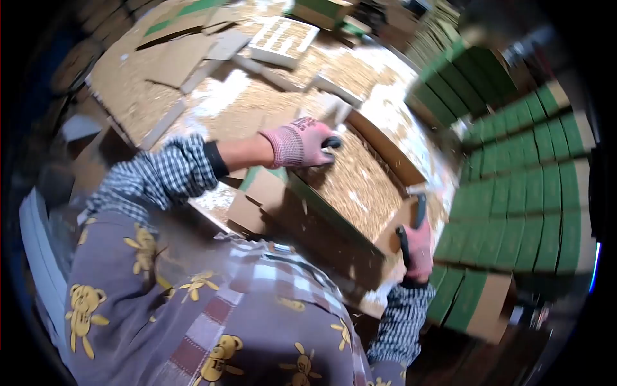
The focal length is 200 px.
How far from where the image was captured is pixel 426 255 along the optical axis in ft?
0.978

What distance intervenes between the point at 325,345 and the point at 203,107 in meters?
0.763

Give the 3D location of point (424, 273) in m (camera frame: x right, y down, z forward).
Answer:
(0.222, 0.148, 0.292)

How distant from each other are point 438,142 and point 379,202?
25.86 inches

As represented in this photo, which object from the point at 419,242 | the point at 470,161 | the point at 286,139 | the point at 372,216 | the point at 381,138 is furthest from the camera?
the point at 470,161

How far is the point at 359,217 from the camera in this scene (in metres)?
0.417

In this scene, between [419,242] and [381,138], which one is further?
[381,138]

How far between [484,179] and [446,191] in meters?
0.218

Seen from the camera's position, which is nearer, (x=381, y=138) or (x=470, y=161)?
(x=381, y=138)

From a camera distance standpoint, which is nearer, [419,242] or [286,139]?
[286,139]

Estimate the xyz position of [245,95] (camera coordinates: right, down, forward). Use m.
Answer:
(-0.214, -0.351, 0.629)

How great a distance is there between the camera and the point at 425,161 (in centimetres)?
75.6

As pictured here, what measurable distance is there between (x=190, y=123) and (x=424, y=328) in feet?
4.386

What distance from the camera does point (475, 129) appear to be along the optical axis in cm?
71.5

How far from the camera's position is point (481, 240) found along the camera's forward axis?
481 millimetres

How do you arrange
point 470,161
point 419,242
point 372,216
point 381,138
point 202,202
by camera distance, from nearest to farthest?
1. point 419,242
2. point 381,138
3. point 372,216
4. point 202,202
5. point 470,161

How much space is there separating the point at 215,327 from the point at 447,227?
37.26 inches

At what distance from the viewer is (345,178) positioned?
41.0 cm

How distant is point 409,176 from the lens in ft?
1.293

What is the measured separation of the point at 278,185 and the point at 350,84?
0.474 m

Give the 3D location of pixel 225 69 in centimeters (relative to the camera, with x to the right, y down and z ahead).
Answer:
(-31.2, -48.8, 62.0)

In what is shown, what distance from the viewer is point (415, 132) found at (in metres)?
0.759

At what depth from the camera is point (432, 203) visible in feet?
2.404
